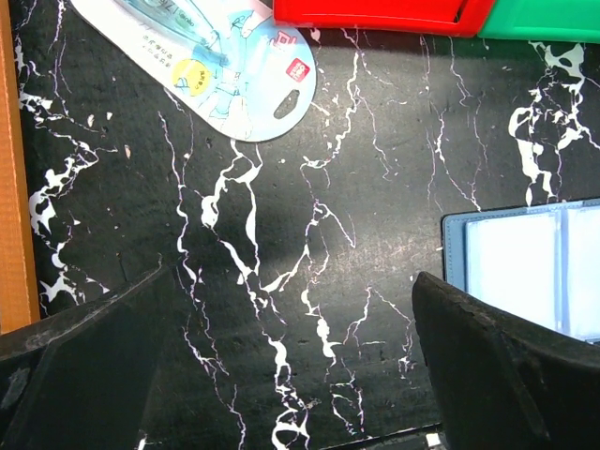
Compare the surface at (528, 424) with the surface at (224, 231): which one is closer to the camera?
surface at (528, 424)
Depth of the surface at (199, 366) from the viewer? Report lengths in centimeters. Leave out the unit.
27.5
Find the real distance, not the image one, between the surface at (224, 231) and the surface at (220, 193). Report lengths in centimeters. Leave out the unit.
2.5
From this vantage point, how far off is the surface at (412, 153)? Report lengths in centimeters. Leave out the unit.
27.0
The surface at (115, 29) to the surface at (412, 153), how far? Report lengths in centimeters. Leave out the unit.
20.1
